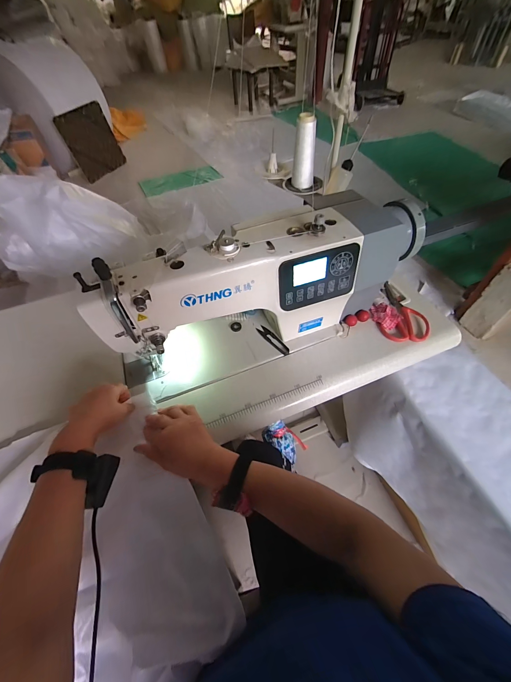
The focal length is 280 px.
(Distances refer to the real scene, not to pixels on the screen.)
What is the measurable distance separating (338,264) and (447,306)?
1522 millimetres

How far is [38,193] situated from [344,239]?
1687 mm

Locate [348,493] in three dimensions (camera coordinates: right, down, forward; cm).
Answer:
(36.0, 59.3, 108.6)

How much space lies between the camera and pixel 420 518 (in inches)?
34.62

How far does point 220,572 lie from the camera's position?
427 millimetres

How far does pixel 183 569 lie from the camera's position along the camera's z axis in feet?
1.397

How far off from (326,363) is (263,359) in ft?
0.433

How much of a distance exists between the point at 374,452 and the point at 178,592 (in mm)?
729

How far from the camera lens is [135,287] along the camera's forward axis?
1.332 feet

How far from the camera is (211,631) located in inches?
14.88

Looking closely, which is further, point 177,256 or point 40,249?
point 40,249

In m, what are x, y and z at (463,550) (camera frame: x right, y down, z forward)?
(0.547, 0.550, 0.733)

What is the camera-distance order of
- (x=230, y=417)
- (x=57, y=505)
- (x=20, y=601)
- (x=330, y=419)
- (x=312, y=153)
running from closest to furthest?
(x=20, y=601), (x=57, y=505), (x=230, y=417), (x=312, y=153), (x=330, y=419)

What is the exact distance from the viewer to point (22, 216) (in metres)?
1.405

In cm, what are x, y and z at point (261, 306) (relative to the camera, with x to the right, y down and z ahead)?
(1.1, -6.1, 50.2)

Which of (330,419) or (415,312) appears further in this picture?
(330,419)

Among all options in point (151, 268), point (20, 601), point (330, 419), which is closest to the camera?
point (20, 601)

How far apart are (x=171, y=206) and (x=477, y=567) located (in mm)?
2926

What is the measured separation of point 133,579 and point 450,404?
0.797 m

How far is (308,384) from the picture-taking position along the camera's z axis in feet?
1.824

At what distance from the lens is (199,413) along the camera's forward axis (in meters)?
0.523

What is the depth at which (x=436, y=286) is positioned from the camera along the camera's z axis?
5.732 ft

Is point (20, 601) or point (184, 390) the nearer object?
point (20, 601)
